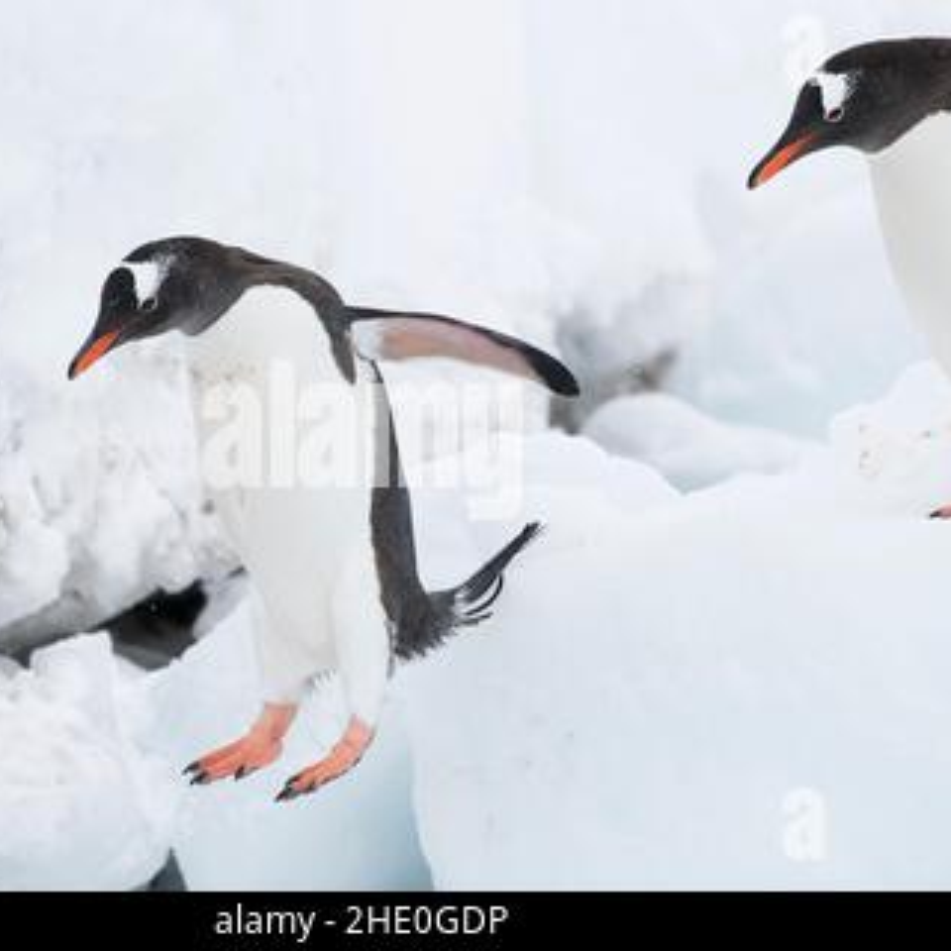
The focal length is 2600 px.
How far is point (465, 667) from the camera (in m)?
3.008
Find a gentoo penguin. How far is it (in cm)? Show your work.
Location: (307, 512)
Edges: (242, 251), (361, 756)
Apparent size = sqrt((361 - 242)^2 + (756 - 251)^2) = 519 px
True size: about 55.0 cm
Distance from the camera = focal length * true size / apparent size = 2600 * 55.0 / 519 = 275.5 cm
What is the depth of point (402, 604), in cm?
279.6
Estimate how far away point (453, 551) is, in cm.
326.9
